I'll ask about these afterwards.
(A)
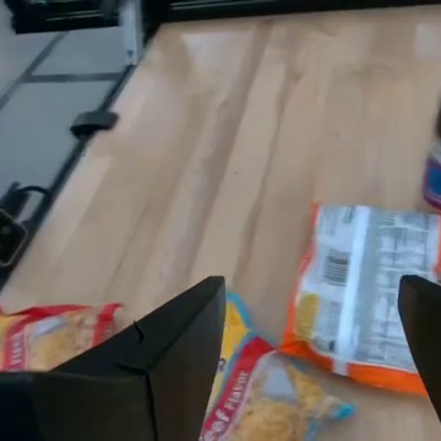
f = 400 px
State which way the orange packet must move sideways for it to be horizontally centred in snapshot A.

left

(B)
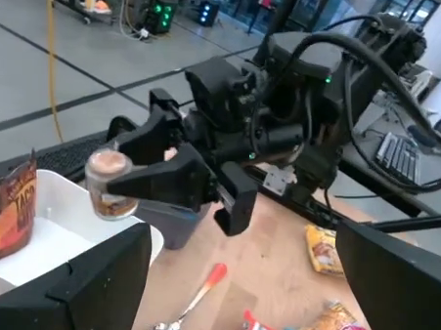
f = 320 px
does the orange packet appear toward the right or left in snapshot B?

left

